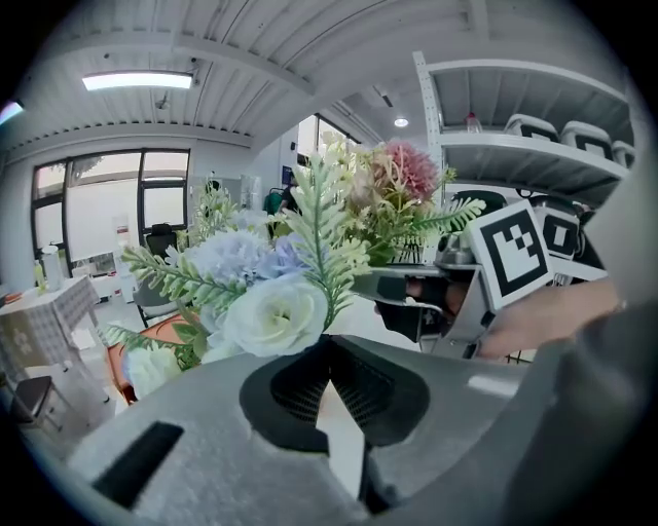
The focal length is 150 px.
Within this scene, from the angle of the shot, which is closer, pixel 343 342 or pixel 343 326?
pixel 343 342

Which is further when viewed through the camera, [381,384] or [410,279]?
[410,279]

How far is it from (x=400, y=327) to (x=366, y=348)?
88 mm

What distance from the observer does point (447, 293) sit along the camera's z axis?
0.104 meters

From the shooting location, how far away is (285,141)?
3.105 m

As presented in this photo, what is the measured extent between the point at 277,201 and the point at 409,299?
348.8 cm

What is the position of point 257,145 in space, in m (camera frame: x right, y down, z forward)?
(-1.472, -2.386, 2.605)

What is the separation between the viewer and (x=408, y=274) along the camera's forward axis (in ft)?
0.369

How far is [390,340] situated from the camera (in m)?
0.381

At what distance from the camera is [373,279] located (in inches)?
5.04

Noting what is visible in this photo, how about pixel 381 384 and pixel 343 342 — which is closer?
pixel 381 384

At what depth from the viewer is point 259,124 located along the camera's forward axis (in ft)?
6.722

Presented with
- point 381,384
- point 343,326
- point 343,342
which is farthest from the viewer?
point 343,326

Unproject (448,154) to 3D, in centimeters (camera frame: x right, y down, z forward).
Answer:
(56.0, -49.9, 53.5)

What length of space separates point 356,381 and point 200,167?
11.027 ft

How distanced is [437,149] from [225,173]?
10.562ft

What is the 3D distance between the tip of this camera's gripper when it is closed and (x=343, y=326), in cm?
36.6

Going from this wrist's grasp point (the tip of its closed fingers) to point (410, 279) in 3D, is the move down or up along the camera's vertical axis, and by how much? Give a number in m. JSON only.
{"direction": "up", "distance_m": 0.038}

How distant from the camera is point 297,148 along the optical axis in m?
3.424

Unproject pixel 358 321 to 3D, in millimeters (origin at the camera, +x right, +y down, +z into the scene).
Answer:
(93, 193, 472)

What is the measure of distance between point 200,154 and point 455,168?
11.367 ft

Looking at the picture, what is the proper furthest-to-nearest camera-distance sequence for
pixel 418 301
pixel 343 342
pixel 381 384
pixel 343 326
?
pixel 343 326, pixel 418 301, pixel 343 342, pixel 381 384

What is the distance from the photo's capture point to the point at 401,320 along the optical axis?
0.143 meters

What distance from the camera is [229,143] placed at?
7.230ft

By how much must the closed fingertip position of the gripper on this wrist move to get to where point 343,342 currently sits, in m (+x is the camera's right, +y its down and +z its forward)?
(0.001, -0.003, -0.022)

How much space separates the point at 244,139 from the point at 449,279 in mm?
3756

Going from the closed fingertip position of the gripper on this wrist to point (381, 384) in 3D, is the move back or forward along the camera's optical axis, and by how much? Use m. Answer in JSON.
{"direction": "back", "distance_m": 0.054}
